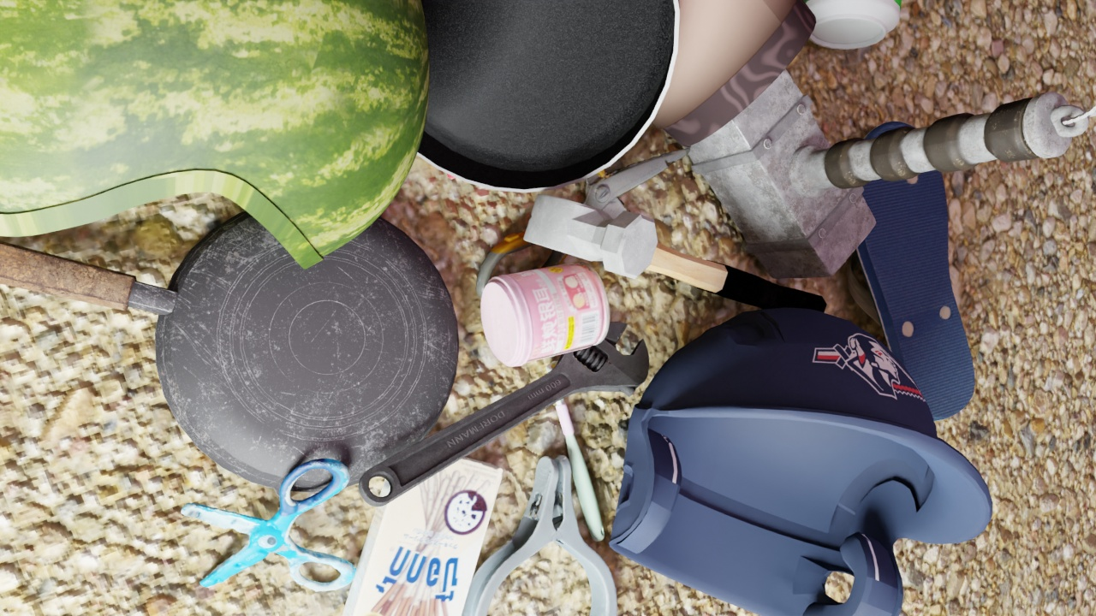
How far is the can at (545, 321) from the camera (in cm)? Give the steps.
Opposite edges: (482, 328), (607, 296)
True size across the line of sight ≈ 9.5 cm
Size in pixels = √((607 − 482)² + (328 − 296)²) = 129 px
Focal length ≈ 790 px
Distance = focal length × true size ÷ size in pixels = 790 × 9.5 ÷ 129 = 58.2 cm
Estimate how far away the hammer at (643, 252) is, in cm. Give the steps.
Opposite edges: (532, 212), (823, 309)
True size across the line of sight ≈ 24.5 cm
Size in pixels = √((823 − 532)² + (309 − 212)²) = 307 px
Distance = focal length × true size ÷ size in pixels = 790 × 24.5 ÷ 307 = 63.0 cm
